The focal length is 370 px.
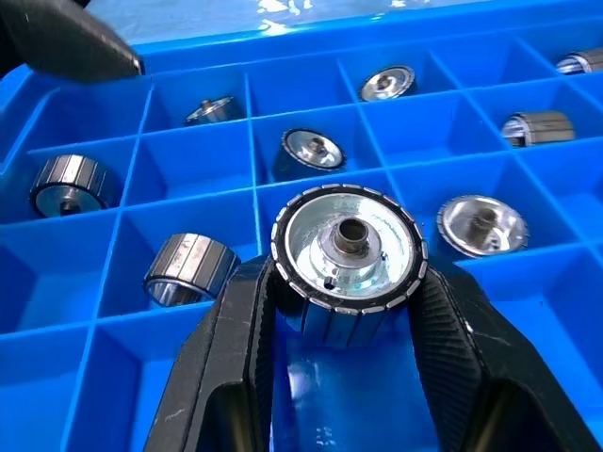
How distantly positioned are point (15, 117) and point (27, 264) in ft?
0.231

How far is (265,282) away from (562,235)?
0.116 meters

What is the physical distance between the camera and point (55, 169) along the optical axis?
15.7cm

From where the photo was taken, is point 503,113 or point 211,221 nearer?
point 211,221

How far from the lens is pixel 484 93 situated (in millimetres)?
184

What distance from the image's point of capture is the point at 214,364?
2.40 inches

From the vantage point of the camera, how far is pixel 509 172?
0.513ft

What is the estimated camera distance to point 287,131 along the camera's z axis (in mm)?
177

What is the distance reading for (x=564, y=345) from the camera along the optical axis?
0.126m

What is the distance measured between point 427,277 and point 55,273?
15.2 cm

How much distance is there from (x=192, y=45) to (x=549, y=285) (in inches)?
7.57

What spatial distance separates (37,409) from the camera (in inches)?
4.60

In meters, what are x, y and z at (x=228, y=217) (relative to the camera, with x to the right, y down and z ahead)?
(-0.028, -0.004, 0.152)

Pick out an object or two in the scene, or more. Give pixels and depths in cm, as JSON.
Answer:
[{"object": "shiny ribbed metal roller", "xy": [348, 249], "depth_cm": 8.3}]

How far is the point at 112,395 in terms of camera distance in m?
0.109

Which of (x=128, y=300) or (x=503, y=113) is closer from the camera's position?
(x=128, y=300)

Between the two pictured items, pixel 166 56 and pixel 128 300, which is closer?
pixel 128 300

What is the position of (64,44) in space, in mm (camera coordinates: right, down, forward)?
(-76, -59, 119)
